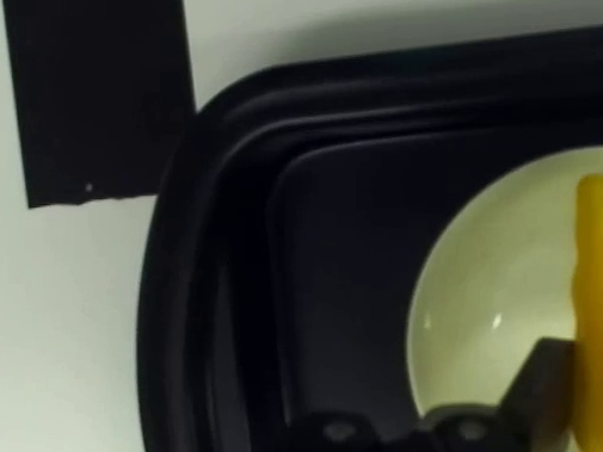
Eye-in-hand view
Query: Hey, which is nearer the camera, the spot at (585, 329) or the black tray @ (176, 298)?
Result: spot at (585, 329)
Query: Hey, which is nearer the camera, the spot at (591, 350) or the spot at (290, 144)?
Result: spot at (591, 350)
Query: Hey, which is nearer the camera, the spot at (345, 305) or the spot at (543, 62)?
Result: spot at (543, 62)
Query: For this image, determine the depth of the spot at (325, 154). I need it in cm. Number only.
Result: 22.1
Query: Straight-line distance, the black tray @ (176, 298) to the spot at (585, 329)? I need it in cm. Number only.
Result: 9.4
Query: i need the depth for the spot at (238, 51)
I need it in cm. Number only.
Result: 23.1
